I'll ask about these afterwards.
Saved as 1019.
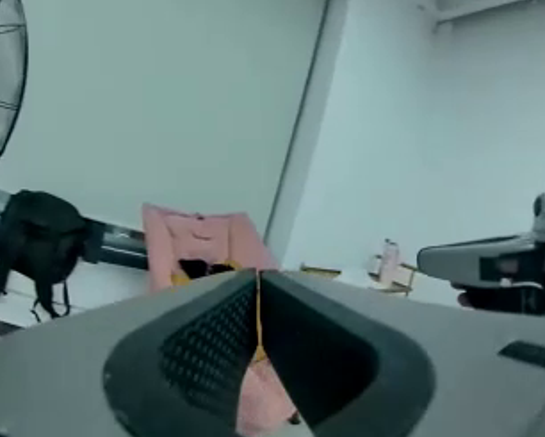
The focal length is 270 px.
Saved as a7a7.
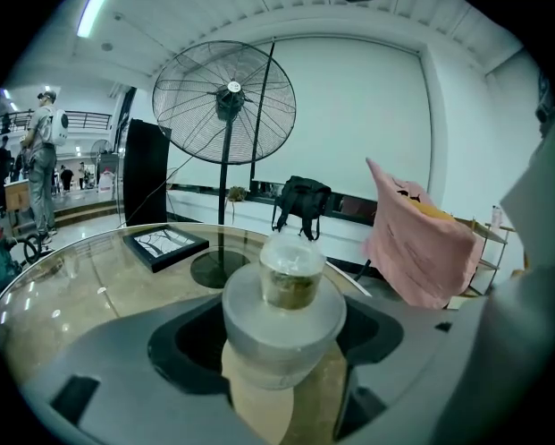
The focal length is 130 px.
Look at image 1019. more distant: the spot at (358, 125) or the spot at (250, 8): spot at (358, 125)
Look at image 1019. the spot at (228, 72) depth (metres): 1.35
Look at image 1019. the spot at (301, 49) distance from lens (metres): 1.53
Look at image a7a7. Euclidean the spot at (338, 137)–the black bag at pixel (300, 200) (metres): 0.74
